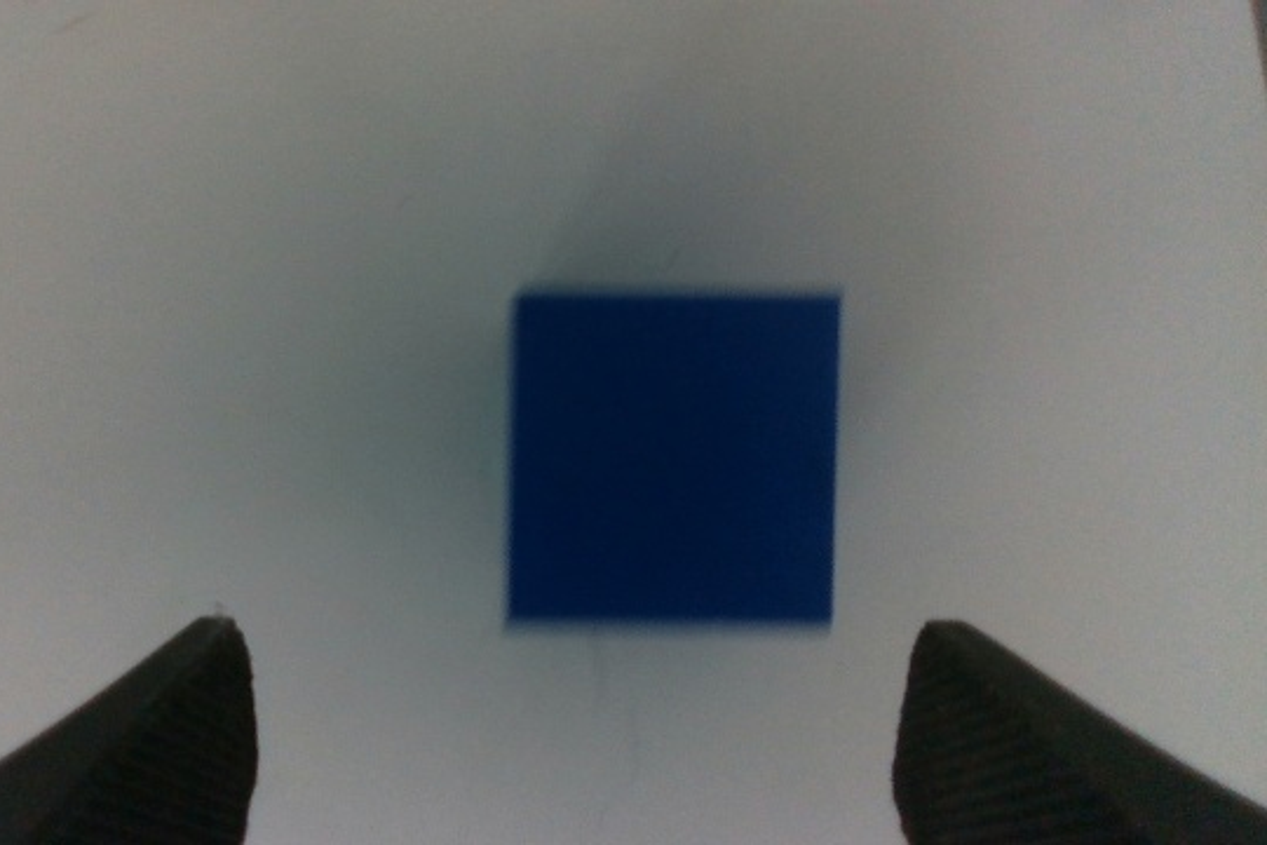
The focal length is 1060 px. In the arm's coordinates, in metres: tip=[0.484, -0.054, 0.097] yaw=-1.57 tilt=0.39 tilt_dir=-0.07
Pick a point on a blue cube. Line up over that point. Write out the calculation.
Blue cube: at (674, 388)
Spot straight below the gripper: (532, 608)
Offset right in the picture ≈ 0.023 m
Offset up in the picture ≈ 0.041 m
Picture right, in the arm's axes = (cos(yaw), sin(yaw)) = (cos(-1.57), sin(-1.57)) = (0.001, -1.000)
Picture up, in the arm's axes = (-sin(yaw), cos(yaw)) = (1.000, 0.001)
Move = offset right · picture right + offset up · picture up = 0.023 · (0.001, -1.000) + 0.041 · (1.000, 0.001) = (0.041, -0.023) m
Goal = tip + move = (0.484, -0.054) + (0.041, -0.023) = (0.525, -0.077) m
Distance to move = √(0.041² + (-0.023)²) = 0.047 m
Lined up before the move (within 0.02 m)? 0.047 ≥ 0.02, so no
